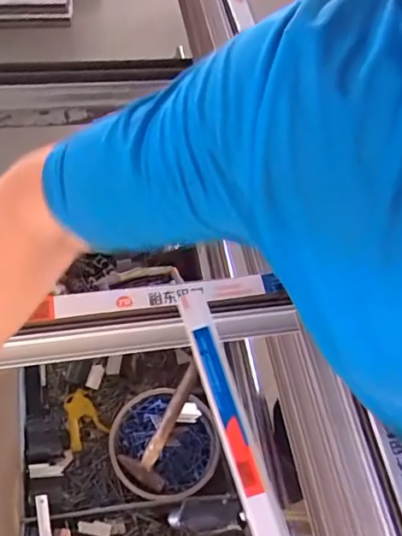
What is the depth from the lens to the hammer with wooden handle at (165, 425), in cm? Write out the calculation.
Opposite edges: (192, 358), (151, 491)
Real span parallel to the image plane ≈ 25.2 cm
Apparent span = √((192 − 151)² + (491 − 358)²) = 139 px
Focal length ≈ 500 px
Depth = focal length × real span / apparent span = 500 × 25.2 / 139 = 90.6 cm
